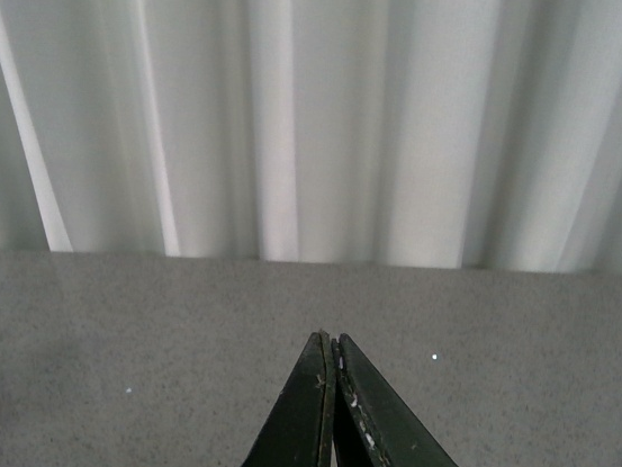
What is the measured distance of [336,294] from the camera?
1.881 feet

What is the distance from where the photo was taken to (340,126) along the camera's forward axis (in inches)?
22.56

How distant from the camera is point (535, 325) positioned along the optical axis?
1.732 ft

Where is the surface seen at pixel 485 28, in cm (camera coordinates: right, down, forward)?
(17.2, -20.4, 49.7)

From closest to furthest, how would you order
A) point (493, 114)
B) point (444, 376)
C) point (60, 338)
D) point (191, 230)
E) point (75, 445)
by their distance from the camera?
point (75, 445)
point (444, 376)
point (60, 338)
point (493, 114)
point (191, 230)

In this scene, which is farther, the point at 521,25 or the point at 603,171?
the point at 603,171

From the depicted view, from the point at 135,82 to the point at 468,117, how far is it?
1.248 ft

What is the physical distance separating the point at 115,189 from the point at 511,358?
0.52 meters

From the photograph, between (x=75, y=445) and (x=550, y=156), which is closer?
(x=75, y=445)

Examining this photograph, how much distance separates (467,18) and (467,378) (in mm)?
350

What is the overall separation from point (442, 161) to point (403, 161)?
45 mm

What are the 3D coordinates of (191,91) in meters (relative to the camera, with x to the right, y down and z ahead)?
(-0.139, -0.164, 0.554)

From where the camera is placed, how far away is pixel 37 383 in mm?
440

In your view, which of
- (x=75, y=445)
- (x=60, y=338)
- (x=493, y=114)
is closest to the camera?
(x=75, y=445)

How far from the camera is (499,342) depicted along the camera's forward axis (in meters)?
0.50

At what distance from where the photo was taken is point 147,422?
1.314ft

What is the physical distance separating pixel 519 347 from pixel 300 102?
1.122ft

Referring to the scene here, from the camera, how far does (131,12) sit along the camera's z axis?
50.9cm

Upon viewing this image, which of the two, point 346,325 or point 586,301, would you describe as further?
point 586,301

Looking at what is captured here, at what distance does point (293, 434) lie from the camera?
0.225 feet

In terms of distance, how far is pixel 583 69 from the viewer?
1.711 ft

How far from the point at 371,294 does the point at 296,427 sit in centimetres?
51.1

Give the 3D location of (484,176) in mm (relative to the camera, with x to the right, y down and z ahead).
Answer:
(208, -69, 604)
